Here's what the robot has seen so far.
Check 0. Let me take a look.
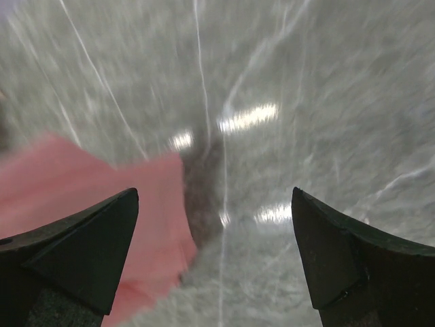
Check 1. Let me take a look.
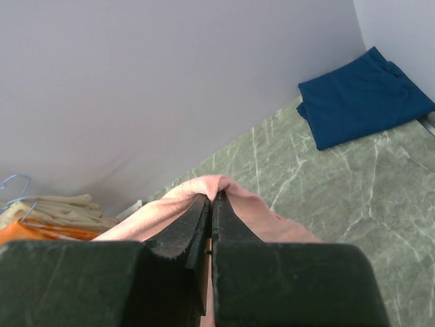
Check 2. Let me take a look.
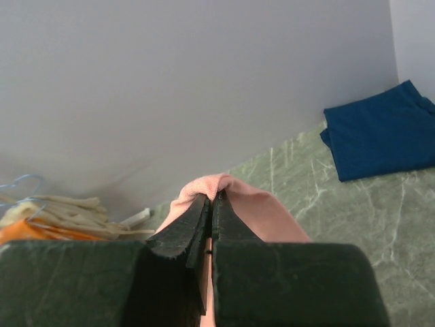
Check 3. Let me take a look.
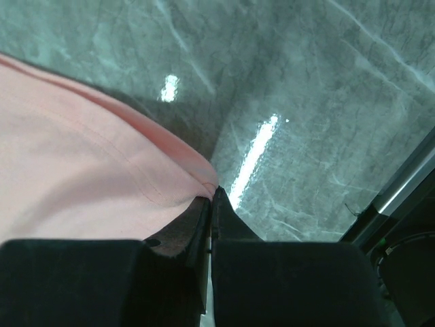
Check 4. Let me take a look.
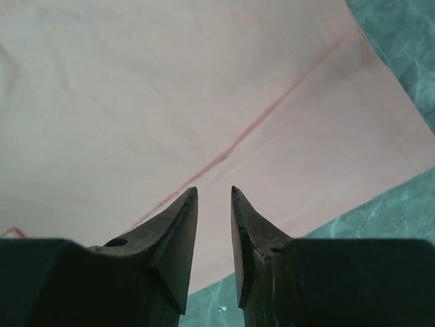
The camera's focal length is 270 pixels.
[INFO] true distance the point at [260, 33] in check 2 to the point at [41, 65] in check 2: 17.7in
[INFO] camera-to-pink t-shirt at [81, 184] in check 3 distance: 7.4in
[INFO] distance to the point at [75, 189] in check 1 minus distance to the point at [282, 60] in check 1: 7.5in
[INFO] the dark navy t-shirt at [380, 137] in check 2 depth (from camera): 23.4in
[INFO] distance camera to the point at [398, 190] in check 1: 20.4in
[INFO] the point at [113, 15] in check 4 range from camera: 8.6in
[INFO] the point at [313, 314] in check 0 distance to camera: 12.3in
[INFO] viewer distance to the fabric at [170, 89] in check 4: 9.2in
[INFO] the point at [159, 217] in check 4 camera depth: 4.0in
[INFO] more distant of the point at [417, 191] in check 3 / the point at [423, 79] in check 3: the point at [417, 191] in check 3
